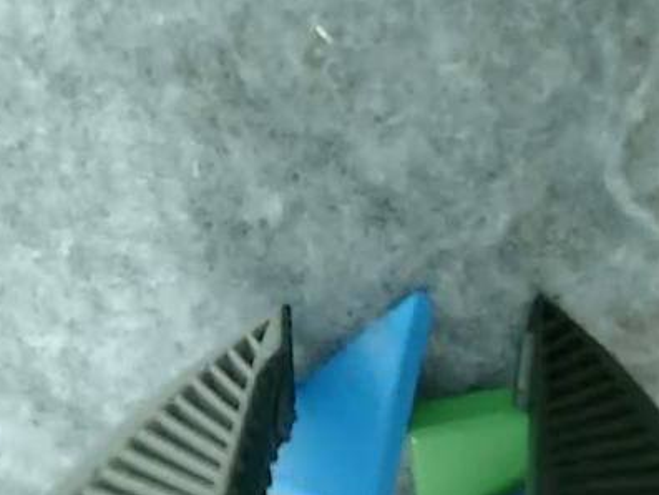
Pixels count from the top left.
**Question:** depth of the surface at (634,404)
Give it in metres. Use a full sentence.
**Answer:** The estimated depth of the surface at (634,404) from the camera is 0.093 metres.

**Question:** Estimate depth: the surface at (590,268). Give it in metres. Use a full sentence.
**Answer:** The surface at (590,268) appears at a camera distance of 0.112 metres.

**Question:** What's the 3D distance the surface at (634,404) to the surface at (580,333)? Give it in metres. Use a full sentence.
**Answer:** In the real scene, the surface at (634,404) and the surface at (580,333) are separated by 0.016 metres, point to point.

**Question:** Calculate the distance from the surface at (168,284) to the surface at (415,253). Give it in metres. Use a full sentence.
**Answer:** distance from the surface at (168,284) to the surface at (415,253) is roughly 0.038 metres

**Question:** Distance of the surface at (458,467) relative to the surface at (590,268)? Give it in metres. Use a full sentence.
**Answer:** The segment joining the surface at (590,268) and the surface at (458,467) has a length of 0.036 metres.

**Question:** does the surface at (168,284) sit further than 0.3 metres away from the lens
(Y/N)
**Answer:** N

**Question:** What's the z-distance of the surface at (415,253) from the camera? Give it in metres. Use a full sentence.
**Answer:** The surface at (415,253) sits 0.113 metres from the camera.

